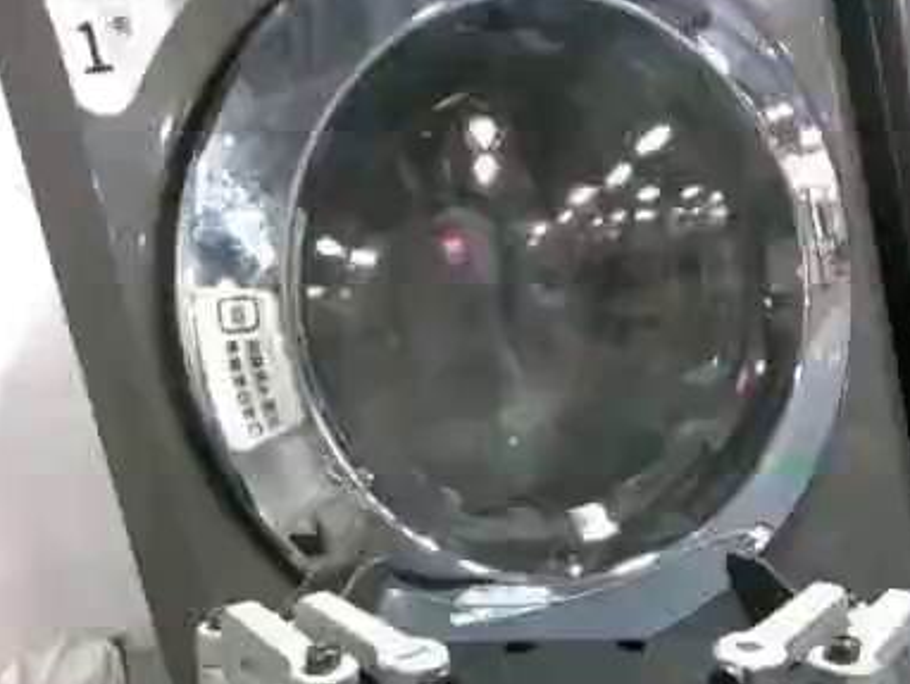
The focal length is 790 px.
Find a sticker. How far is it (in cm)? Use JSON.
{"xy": [253, 396], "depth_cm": 52.9}
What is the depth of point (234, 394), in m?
0.52
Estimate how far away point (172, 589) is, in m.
0.56
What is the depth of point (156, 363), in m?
0.53
